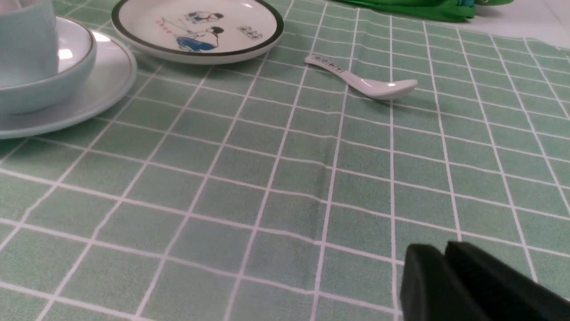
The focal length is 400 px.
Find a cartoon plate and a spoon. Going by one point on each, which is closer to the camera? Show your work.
Cartoon plate: at (198, 31), depth ≈ 47.2 cm
Spoon: at (380, 90), depth ≈ 41.0 cm
Comparison: 41.0 < 47.2
Answer: spoon
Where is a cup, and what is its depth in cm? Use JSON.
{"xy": [28, 34], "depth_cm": 28.4}
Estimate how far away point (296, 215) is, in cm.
29.3
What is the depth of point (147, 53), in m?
0.41
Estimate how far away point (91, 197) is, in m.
0.28
